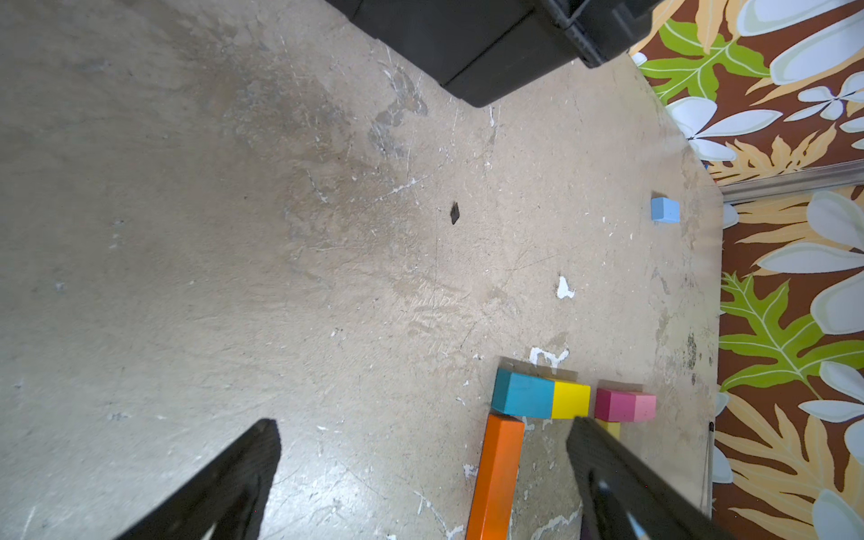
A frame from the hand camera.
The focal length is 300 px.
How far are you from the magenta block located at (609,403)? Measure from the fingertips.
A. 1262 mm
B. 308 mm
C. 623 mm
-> B
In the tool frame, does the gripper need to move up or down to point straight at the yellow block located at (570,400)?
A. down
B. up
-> A
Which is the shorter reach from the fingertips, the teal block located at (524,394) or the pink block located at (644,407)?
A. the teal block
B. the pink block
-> A
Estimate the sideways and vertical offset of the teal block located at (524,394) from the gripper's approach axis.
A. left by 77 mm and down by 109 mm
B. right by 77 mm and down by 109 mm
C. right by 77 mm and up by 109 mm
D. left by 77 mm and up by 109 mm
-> B
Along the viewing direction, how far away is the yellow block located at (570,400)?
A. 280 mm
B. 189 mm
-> A
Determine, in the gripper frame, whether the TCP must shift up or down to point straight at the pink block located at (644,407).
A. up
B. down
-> B
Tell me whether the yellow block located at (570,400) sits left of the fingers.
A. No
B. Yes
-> A
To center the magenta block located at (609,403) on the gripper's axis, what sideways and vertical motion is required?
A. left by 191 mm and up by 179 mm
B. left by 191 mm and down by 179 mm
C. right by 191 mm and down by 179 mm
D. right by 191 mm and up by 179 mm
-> C
